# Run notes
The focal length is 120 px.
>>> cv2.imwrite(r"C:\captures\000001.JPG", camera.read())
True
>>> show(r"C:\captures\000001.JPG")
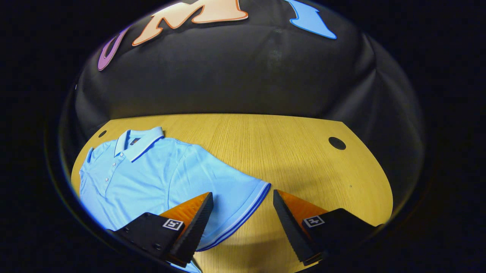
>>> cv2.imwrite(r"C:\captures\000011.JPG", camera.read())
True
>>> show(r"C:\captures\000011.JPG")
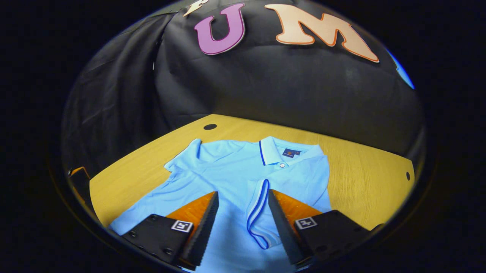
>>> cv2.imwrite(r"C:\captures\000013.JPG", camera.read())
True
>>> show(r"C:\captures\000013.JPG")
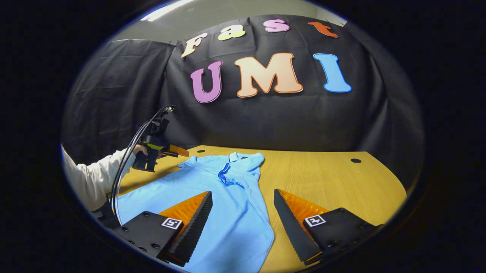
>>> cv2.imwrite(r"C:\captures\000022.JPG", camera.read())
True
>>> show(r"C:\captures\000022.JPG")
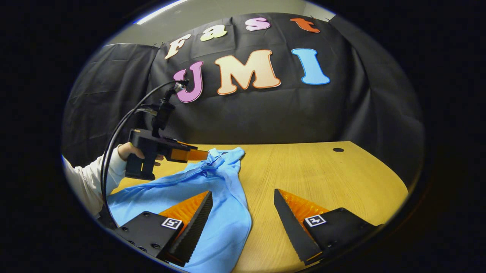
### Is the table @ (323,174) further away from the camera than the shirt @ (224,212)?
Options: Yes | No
Yes

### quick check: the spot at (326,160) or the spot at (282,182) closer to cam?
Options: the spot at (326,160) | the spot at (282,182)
the spot at (282,182)

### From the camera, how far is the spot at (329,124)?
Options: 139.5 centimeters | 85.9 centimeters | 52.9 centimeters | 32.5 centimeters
52.9 centimeters

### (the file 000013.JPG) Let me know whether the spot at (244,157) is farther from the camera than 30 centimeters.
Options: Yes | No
Yes

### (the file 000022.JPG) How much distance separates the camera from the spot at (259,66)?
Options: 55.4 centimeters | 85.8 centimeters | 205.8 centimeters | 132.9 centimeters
55.4 centimeters

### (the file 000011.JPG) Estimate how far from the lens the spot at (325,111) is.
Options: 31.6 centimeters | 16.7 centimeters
31.6 centimeters

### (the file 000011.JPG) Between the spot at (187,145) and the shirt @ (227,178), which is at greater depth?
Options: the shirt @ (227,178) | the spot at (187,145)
the spot at (187,145)

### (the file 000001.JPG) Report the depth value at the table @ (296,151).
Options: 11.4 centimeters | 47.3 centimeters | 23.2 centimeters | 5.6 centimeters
23.2 centimeters

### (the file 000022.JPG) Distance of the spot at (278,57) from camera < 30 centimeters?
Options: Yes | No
No

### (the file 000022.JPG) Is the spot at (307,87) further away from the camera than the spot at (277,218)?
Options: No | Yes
Yes

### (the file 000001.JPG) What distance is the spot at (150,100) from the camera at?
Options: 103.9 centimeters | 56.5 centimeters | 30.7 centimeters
30.7 centimeters

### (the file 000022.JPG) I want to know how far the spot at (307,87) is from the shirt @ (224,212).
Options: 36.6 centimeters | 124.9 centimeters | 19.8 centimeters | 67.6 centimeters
67.6 centimeters

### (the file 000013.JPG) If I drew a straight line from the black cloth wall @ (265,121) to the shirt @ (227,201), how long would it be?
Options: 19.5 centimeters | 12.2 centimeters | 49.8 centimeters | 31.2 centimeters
49.8 centimeters

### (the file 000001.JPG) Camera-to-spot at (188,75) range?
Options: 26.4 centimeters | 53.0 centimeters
26.4 centimeters

